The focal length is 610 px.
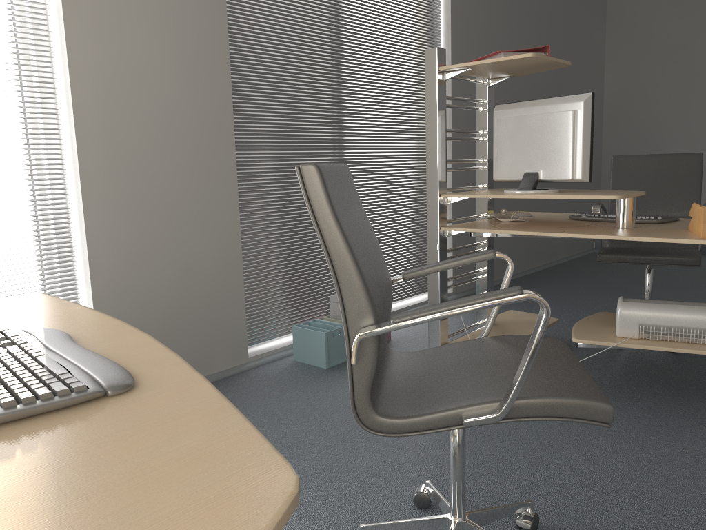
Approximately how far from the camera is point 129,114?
2.63 m

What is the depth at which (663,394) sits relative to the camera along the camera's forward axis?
269 cm

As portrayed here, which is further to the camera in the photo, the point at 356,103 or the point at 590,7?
the point at 590,7

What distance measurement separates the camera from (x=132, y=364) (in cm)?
100

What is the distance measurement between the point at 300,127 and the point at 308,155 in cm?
17

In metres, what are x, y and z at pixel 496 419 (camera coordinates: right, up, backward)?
(0.30, -0.32, -1.26)

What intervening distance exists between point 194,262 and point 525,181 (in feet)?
5.25

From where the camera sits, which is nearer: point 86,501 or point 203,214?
point 86,501

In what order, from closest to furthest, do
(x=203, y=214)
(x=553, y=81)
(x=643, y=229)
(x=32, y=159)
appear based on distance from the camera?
(x=32, y=159)
(x=643, y=229)
(x=203, y=214)
(x=553, y=81)

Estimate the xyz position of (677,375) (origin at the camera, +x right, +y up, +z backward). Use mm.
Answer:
(1546, -527, -2913)

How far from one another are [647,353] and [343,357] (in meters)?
1.62

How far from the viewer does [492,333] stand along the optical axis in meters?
3.23

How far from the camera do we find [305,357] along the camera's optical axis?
3277 millimetres

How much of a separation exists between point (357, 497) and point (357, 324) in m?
0.88

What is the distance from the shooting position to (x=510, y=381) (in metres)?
1.39

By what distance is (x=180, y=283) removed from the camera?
2.89m

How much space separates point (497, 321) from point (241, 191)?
5.24 ft

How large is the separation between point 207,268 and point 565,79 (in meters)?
4.43

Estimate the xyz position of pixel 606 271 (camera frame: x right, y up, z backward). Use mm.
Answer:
(2330, -60, -5622)

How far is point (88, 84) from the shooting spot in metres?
2.49

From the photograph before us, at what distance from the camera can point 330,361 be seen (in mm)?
3206

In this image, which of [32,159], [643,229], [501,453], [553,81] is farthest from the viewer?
[553,81]

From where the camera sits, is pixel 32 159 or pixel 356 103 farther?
pixel 356 103
